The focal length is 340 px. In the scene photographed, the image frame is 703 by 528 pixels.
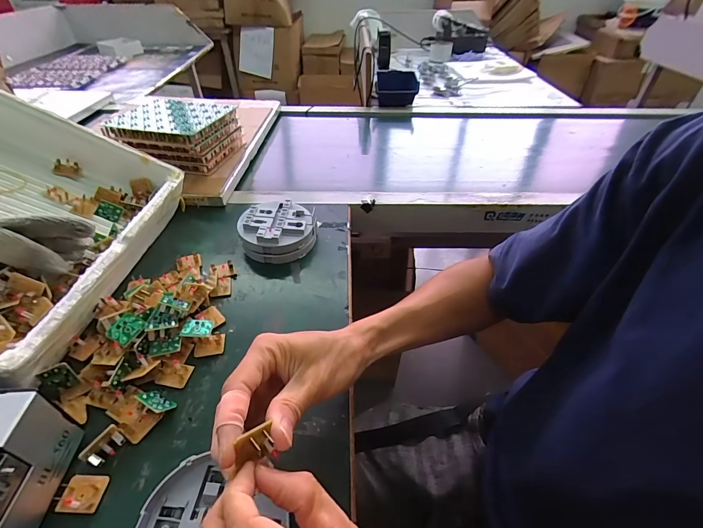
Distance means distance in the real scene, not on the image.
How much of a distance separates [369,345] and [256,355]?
0.329ft

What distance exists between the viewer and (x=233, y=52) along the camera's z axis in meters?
2.045

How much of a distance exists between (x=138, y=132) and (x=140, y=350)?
1.214 ft

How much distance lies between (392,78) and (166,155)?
642 millimetres

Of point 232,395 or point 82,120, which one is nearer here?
point 232,395

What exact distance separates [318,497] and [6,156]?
0.578m

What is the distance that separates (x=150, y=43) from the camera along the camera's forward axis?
1.444 meters

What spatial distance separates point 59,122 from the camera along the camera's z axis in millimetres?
459

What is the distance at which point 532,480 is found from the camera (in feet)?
0.972

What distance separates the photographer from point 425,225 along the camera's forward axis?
601 mm

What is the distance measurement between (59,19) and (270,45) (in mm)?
987

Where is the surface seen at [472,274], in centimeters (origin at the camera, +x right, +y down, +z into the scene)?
(13.3, 1.1, 38.1)

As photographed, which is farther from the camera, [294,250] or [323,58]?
[323,58]

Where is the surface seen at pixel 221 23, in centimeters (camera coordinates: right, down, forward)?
(-73.4, -135.1, 193.9)

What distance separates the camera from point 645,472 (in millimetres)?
213

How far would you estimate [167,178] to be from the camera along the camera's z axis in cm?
49.6

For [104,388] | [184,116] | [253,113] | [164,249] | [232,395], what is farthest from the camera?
[253,113]

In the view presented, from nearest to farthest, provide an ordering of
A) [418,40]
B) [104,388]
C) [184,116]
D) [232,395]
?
[232,395]
[104,388]
[184,116]
[418,40]

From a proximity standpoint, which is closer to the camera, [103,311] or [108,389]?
[108,389]

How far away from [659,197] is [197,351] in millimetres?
414

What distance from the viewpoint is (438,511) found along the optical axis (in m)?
0.389

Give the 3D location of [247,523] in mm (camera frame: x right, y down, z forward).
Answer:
(-48, 120, 160)

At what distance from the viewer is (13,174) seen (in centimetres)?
44.4
